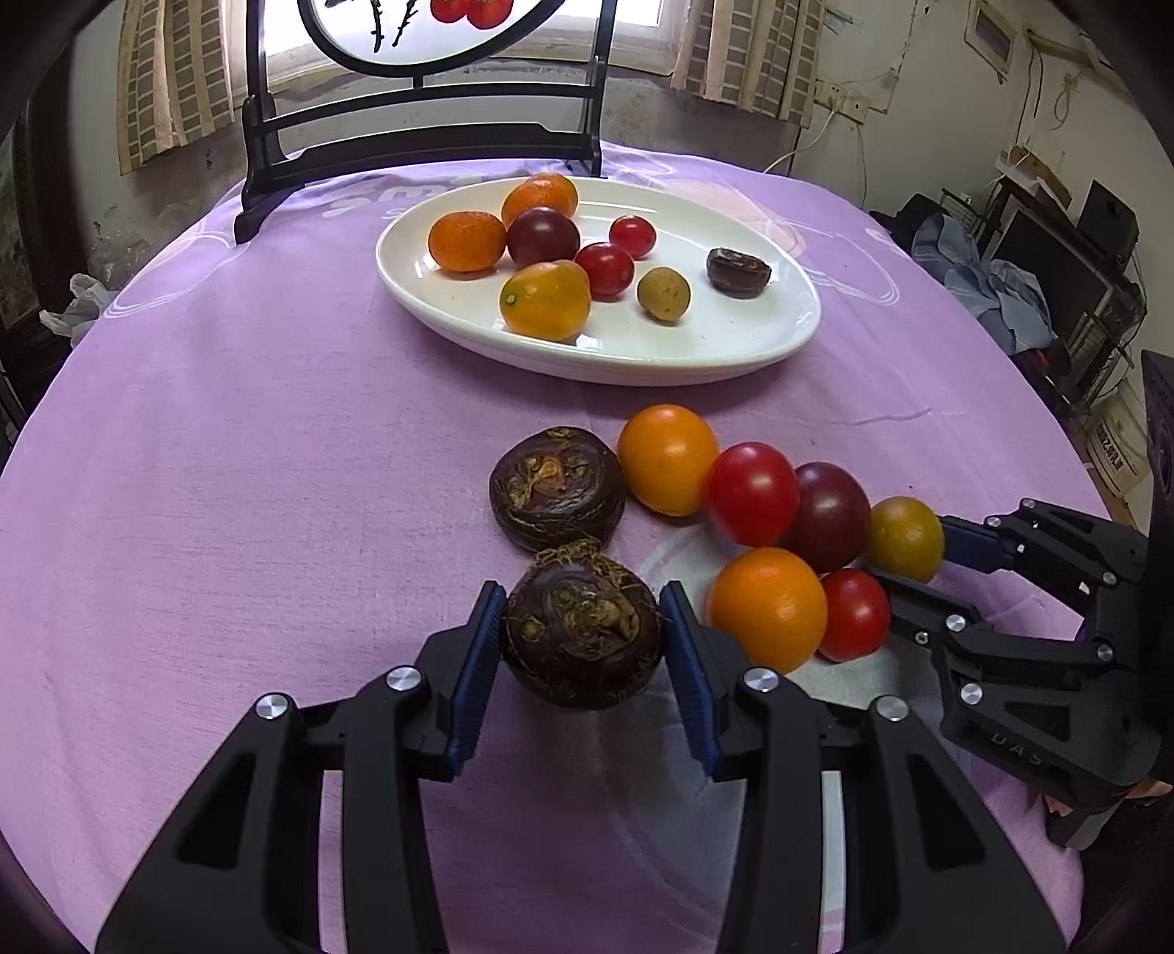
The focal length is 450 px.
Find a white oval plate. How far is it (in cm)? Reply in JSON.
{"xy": [723, 336], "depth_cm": 22.4}
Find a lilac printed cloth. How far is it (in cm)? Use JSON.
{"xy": [242, 494], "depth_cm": 14.1}
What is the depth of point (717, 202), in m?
0.37
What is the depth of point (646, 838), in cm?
9.5
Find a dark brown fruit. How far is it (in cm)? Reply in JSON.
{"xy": [580, 634], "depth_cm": 10.1}
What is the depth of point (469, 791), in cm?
9.9
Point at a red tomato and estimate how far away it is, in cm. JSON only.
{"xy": [752, 488], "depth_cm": 12.3}
